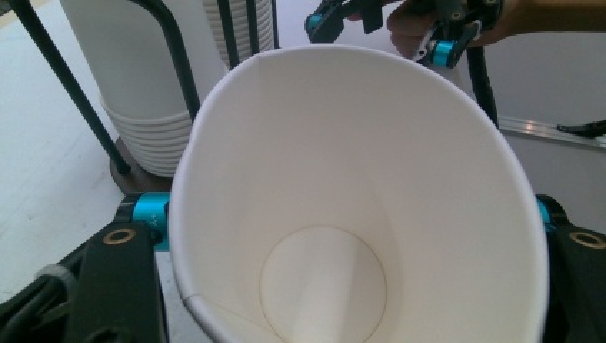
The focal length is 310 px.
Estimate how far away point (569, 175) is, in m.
1.004
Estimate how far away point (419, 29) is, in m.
0.246
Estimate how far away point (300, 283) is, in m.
0.125
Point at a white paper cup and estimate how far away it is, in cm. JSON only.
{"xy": [356, 226], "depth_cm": 14.1}
